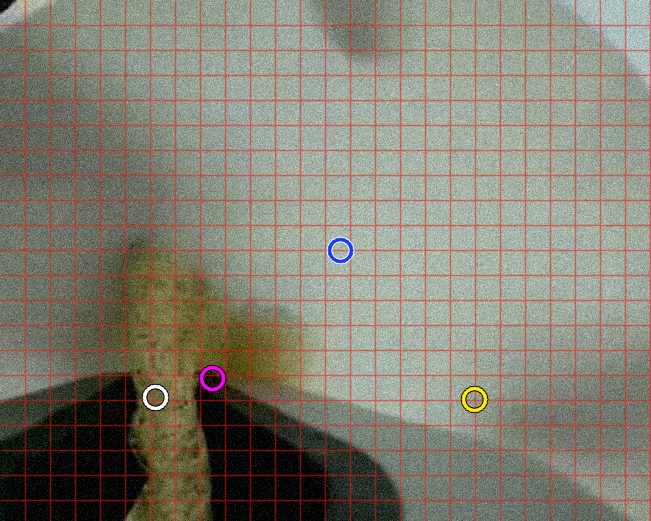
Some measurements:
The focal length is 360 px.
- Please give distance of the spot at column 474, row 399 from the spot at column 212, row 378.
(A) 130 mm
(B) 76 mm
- (A) 130 mm
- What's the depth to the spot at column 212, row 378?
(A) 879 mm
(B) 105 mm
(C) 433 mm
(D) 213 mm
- (B) 105 mm
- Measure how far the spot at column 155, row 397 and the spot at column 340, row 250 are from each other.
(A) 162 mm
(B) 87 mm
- (B) 87 mm
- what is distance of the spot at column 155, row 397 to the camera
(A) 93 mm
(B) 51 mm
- (A) 93 mm
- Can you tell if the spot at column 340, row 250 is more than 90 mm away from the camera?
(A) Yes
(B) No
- (A) Yes
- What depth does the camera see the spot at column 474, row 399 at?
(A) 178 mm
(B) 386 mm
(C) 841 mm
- (A) 178 mm
